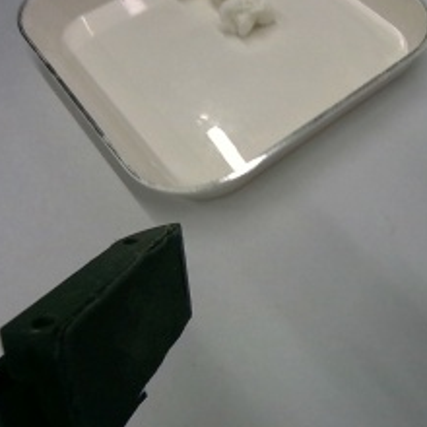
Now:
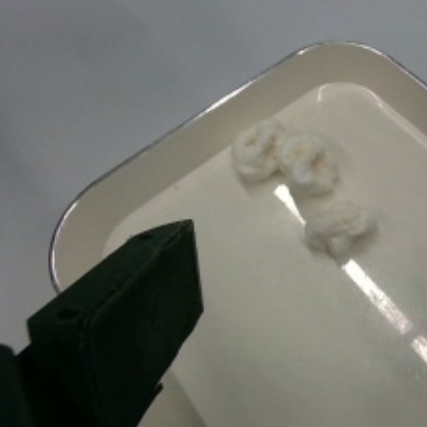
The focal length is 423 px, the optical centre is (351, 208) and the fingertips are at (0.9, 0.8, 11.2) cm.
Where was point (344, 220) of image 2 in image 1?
[247, 1]
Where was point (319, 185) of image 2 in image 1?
out of view
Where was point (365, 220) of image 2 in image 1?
[263, 4]
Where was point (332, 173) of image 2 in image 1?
out of view
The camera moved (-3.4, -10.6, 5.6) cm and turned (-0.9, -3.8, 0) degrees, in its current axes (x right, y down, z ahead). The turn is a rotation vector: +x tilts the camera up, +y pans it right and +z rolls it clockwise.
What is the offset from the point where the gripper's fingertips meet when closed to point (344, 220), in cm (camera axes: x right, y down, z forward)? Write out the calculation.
Match in image 1: (247, 1)
Lens distortion: small
Corrected for the turn = (247, 1) rotated by (0.9, 3.8, 0) degrees = (276, -4)
Parallax in y = -4 − 220 = -224 px
Pixels from centre = -4 − 208 = -212 px
Depth = (focal length × move down − pixels from centre × move ahead) / parallax = (423 × (-10.6) − (-212) × 5.6) / (-224) = (-4483.8 − (-1187.2)) / (-224) = -3296.6 / (-224) = 14.7 cm
Right of the camera = (x − centre x) × depth / focal length = (344 − 351) × 14.7 / 423 = -0.2 cm
Down from the camera = (y − centre y) × depth / focal length = (220 − 208) × 14.7 / 423 = 0.4 cm
Offset = (right, down, depth) − fingertips = (-0.2, 0.4, 14.7) − (0.9, 0.8, 11.2) = (-1.1, -0.4, 3.5) cm
Is that point where the fingertips would close? no
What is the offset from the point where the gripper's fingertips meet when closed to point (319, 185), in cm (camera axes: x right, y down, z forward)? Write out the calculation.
Match in image 1: out of view, so can't triangulate
Depth by eye ≈ 16.1 cm
Right of the camera = (x − centre x) × depth / focal length = (319 − 351) × 16.1 / 423 = -1.2 cm
Down from the camera = (y − centre y) × depth / focal length = (185 − 208) × 16.1 / 423 = -0.9 cm
Offset = (right, down, depth) − fingertips = (-1.2, -0.9, 16.1) − (0.9, 0.8, 11.2) = (-2.1, -1.7, 4.9) cm
Is that point where the fingertips would close? no
